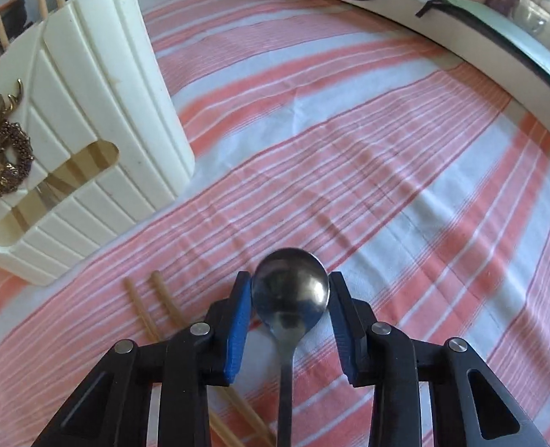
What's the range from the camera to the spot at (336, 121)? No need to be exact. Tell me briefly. The distance between the lens and the spot at (336, 121) is 0.17 metres.
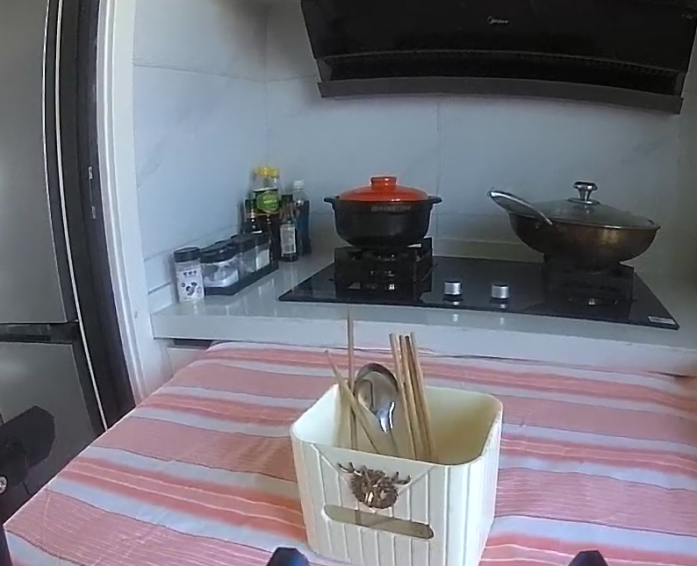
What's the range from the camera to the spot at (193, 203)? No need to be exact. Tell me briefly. The distance between the lens and the spot at (193, 203) is 1.19 metres.
